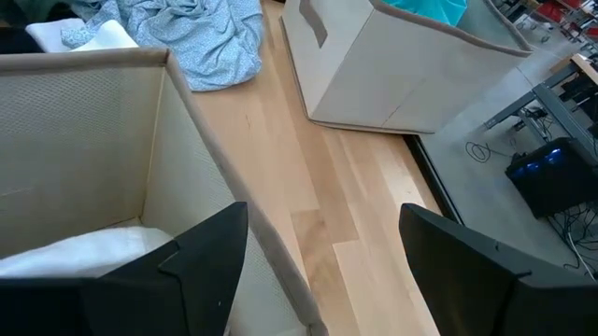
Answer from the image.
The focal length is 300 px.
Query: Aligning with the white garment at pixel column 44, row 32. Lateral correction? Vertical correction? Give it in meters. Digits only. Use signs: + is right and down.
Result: (-0.271, -0.077)
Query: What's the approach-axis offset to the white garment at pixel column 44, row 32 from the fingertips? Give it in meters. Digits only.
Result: 0.240
